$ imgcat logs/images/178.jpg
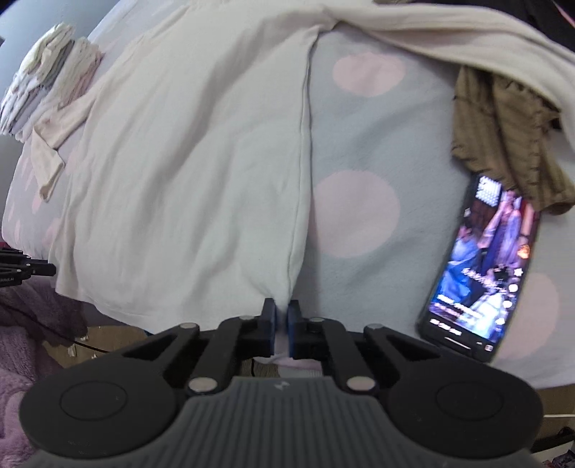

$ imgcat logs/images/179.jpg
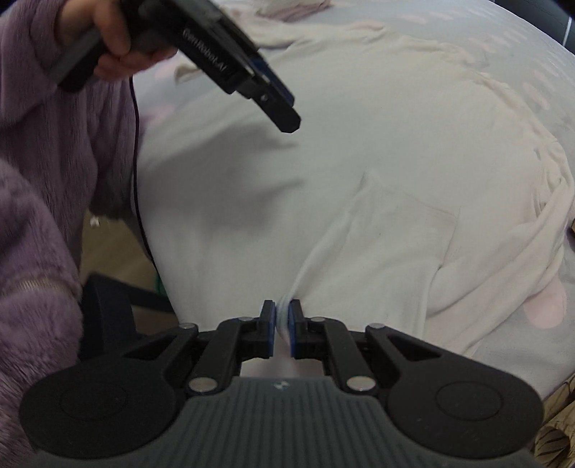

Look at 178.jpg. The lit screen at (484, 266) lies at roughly 14.7cm from the camera.
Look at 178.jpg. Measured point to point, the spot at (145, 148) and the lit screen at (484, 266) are 35.4cm apart.
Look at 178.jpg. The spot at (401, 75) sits 19.8cm from the camera.
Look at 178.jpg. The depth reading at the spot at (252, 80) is 24.8cm.
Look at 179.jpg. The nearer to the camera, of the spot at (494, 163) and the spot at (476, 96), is the spot at (494, 163).
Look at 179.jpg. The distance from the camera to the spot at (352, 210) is 22.0cm.
